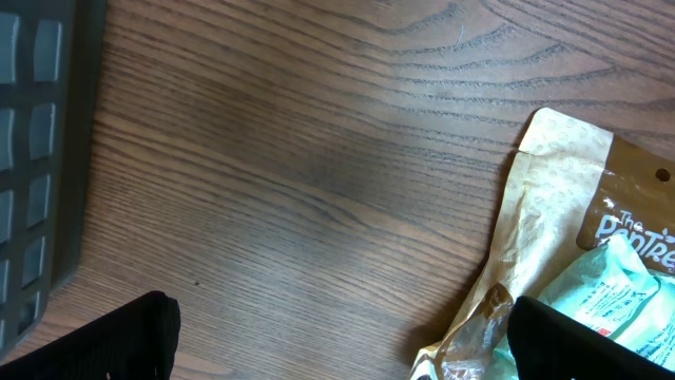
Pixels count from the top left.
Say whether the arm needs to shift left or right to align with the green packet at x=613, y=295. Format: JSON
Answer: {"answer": "right"}
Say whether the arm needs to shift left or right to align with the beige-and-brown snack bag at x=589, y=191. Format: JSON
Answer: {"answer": "right"}
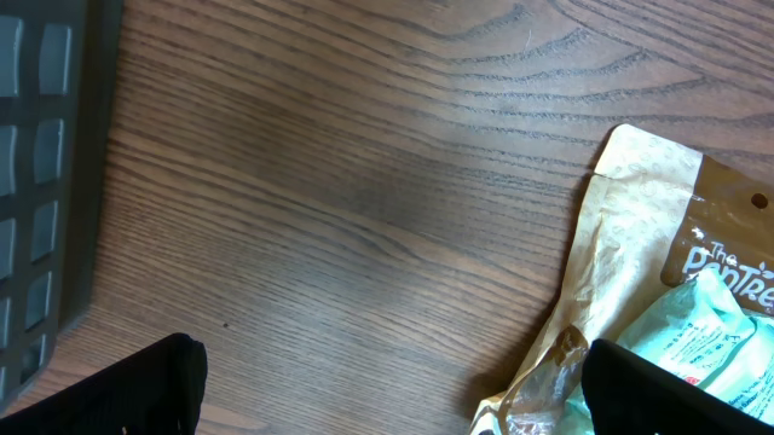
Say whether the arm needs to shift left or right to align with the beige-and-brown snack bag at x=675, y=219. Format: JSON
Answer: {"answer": "right"}
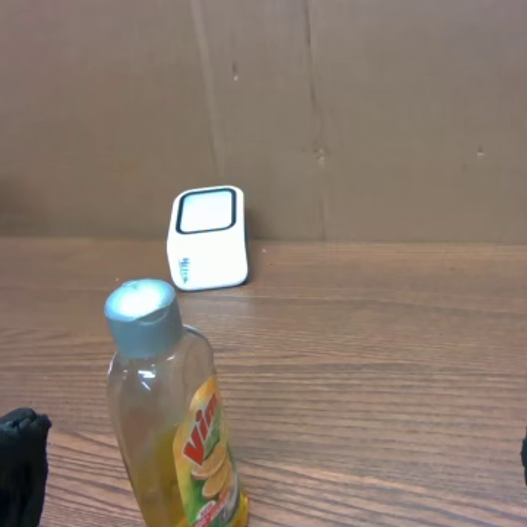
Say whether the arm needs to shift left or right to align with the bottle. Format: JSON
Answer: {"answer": "left"}
